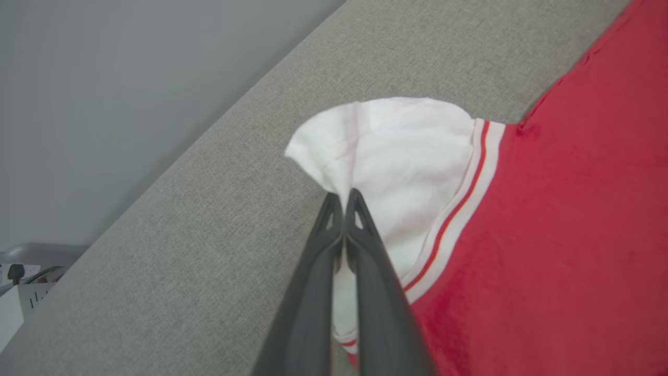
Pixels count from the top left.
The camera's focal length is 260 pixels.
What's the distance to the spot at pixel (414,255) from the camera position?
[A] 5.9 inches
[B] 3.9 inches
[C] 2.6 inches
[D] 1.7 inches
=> A
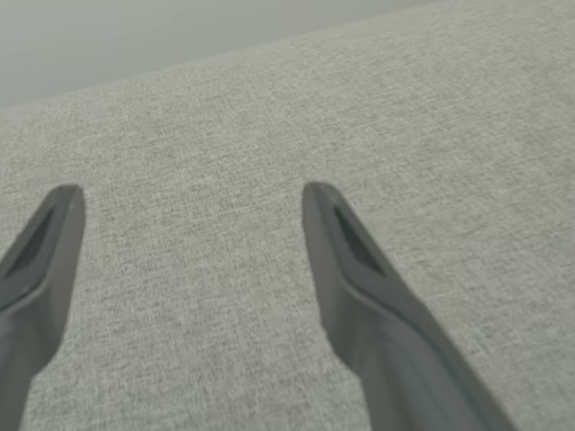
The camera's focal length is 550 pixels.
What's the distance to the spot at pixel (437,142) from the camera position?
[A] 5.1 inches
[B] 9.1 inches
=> B
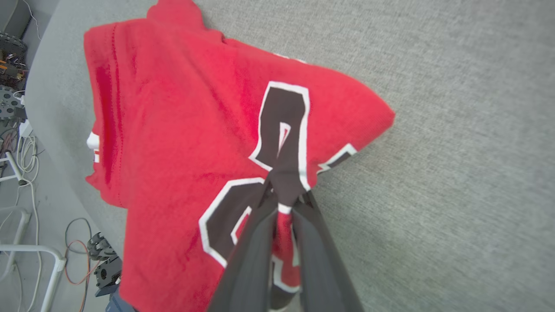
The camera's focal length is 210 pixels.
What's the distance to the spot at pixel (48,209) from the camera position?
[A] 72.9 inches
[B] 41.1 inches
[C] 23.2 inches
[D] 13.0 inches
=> B
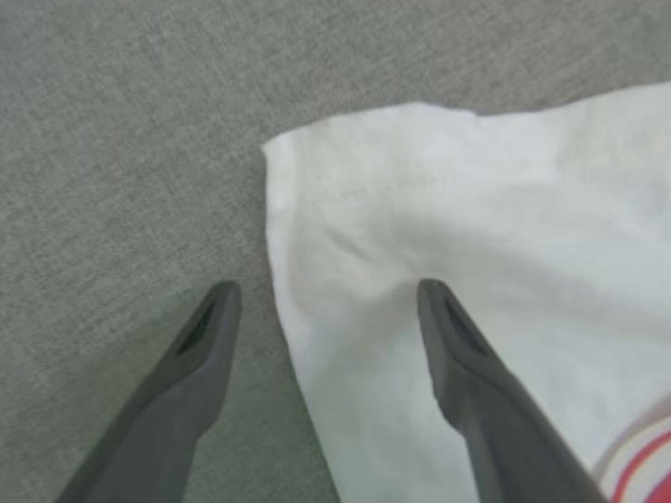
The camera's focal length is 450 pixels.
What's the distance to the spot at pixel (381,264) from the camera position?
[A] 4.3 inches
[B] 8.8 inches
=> A
